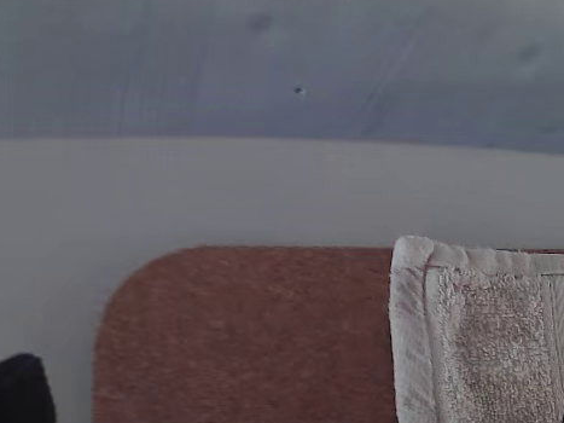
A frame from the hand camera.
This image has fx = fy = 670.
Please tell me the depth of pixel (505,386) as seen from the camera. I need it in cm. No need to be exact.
21 centimetres

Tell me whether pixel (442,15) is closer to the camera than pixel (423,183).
Nope

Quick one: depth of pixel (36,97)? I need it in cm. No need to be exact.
62 centimetres

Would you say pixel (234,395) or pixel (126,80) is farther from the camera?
Pixel (126,80)

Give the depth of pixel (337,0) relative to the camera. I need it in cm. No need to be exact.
55 centimetres

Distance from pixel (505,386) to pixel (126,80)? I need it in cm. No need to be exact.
50 centimetres

